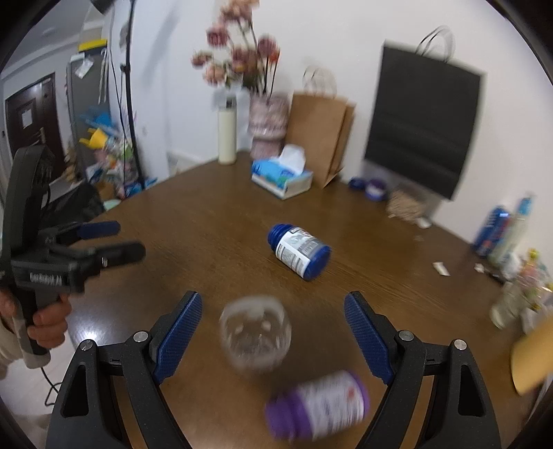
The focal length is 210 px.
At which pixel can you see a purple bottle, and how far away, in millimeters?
[318,408], 145 millimeters

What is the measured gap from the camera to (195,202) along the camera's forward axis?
0.500 metres

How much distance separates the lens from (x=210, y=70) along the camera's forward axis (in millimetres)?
486

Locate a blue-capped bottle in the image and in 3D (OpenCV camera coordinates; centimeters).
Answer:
(299,250), at (3.9, 2.4, 31.3)

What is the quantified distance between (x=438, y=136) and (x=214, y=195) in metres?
0.561

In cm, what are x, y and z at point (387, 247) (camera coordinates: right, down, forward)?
(24.9, 2.8, 41.7)

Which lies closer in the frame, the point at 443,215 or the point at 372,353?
the point at 372,353

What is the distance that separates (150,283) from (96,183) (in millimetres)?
2329

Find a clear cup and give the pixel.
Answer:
(256,337)

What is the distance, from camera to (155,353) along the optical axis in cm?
6.5

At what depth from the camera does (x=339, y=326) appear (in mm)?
278

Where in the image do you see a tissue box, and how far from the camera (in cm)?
(282,176), 50.8 cm

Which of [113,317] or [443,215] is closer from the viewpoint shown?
[113,317]

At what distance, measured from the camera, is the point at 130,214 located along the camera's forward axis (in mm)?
447

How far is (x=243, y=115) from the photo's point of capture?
76.0 cm

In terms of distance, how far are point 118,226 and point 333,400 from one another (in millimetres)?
311

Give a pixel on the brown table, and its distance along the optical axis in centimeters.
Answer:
(207, 235), 41.0 centimeters

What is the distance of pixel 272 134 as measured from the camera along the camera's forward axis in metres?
0.629

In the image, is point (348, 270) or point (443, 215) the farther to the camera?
point (443, 215)

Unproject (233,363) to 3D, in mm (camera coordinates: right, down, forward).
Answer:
(-50, 162, 230)

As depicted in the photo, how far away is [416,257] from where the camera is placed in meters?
0.398

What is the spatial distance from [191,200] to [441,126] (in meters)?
0.617
